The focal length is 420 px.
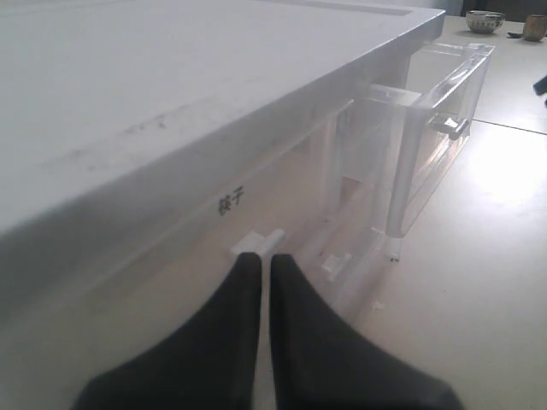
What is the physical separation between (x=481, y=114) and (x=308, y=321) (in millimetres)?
853

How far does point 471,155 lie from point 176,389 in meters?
0.689

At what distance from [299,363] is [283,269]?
42 millimetres

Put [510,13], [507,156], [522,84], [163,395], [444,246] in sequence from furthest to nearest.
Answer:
[510,13], [522,84], [507,156], [444,246], [163,395]

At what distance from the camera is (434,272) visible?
1.396 feet

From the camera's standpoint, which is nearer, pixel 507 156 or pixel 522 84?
pixel 507 156

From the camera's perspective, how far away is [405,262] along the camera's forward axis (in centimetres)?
43.9

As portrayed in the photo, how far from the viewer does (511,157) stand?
654mm

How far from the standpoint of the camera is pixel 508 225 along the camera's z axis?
0.496m

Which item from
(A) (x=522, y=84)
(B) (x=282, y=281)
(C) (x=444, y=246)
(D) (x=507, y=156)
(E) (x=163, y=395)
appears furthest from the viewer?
(A) (x=522, y=84)

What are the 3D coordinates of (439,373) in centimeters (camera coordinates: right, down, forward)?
(12.8, 14.4, 32.6)

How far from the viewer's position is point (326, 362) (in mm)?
64

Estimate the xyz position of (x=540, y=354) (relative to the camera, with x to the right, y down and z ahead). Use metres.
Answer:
(0.216, 0.136, 0.341)

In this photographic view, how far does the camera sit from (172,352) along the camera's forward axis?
67 mm

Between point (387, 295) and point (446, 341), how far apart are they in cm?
6.3

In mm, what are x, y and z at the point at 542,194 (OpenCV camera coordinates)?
(354, 11, 557)

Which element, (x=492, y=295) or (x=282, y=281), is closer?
(x=282, y=281)

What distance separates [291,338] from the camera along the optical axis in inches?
2.92

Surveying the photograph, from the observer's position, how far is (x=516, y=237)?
47.6 centimetres

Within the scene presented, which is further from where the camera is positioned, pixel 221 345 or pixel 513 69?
pixel 513 69

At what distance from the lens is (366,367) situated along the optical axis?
6.2 centimetres

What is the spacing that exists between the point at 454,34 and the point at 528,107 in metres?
0.907

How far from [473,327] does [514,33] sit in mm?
1610
